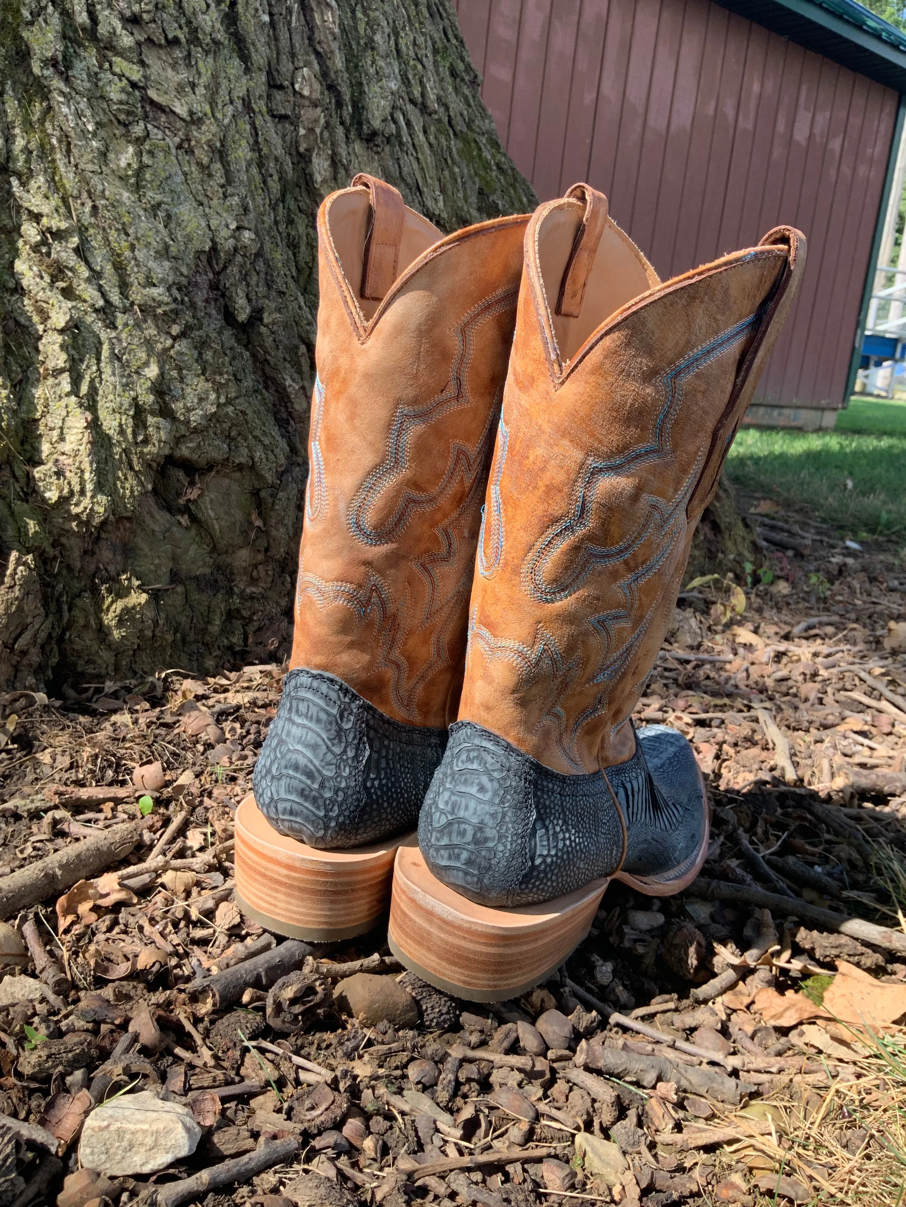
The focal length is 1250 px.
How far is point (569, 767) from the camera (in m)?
0.558
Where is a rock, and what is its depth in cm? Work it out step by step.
Location: (138, 1135)
Endpoints: (79, 1144), (198, 1126)
Size in pixels = √((198 - 79)² + (1144 - 1126)²) = 120 px
Real size ≈ 4.5 cm
Depth = focal length × real size / size in pixels = 1250 × 4.5 / 120 = 46.9 cm
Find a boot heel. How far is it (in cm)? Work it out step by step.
Location: (480, 933)
Endpoints: (390, 921), (576, 945)
Size in pixels = √((576 - 390)² + (945 - 921)²) = 188 px
Real size ≈ 8.1 cm
Depth = focal length × real size / size in pixels = 1250 × 8.1 / 188 = 53.9 cm
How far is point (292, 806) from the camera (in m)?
0.551
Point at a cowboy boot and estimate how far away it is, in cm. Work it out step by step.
Location: (584, 601)
Endpoints: (493, 994), (650, 269)
Size in pixels = √((650 - 493)² + (994 - 269)²) = 742 px
Real size ≈ 31.5 cm
Depth = focal length × real size / size in pixels = 1250 × 31.5 / 742 = 53.1 cm
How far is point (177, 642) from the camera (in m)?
0.764
